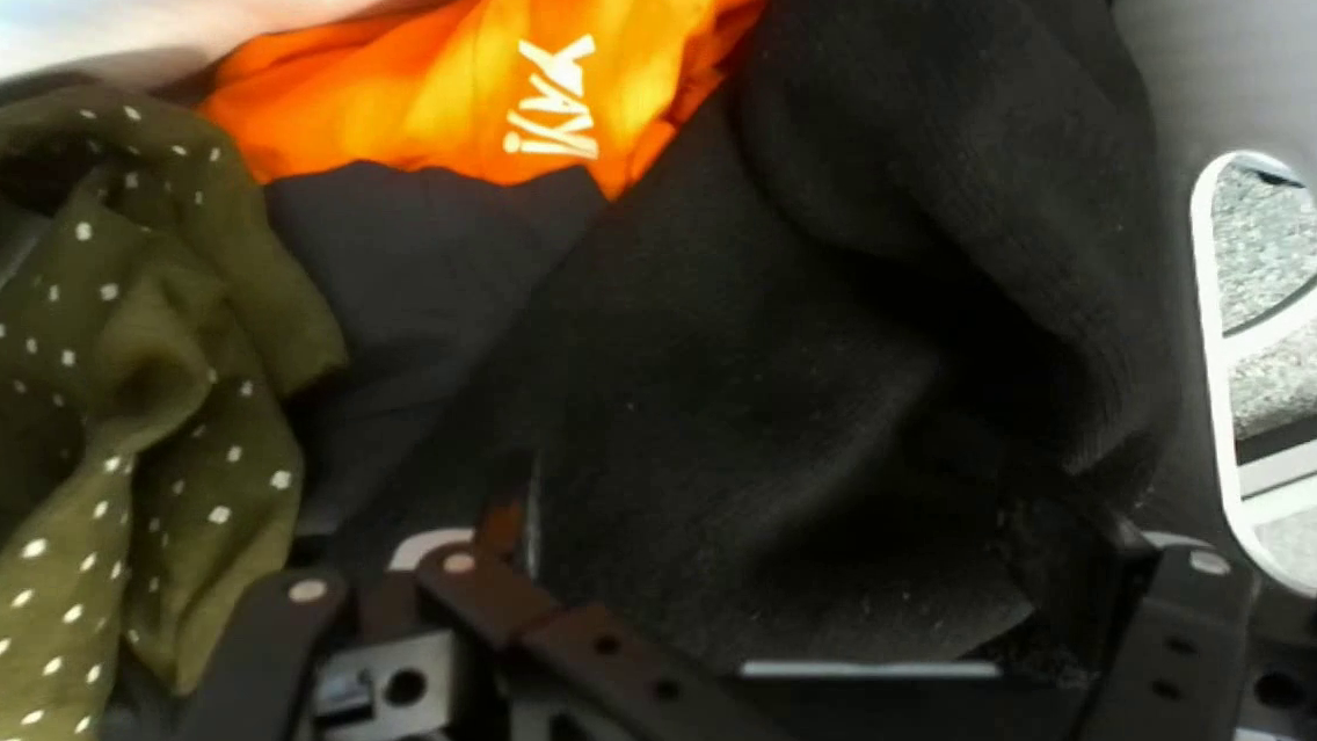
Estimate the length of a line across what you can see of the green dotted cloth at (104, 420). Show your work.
Real size ≈ 15.7 cm
Endpoints: (104, 86), (104, 709)
Size in pixels = 709 − 86 = 623 px
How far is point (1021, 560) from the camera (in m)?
0.151
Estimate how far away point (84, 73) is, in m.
0.197
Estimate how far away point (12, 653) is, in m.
0.180
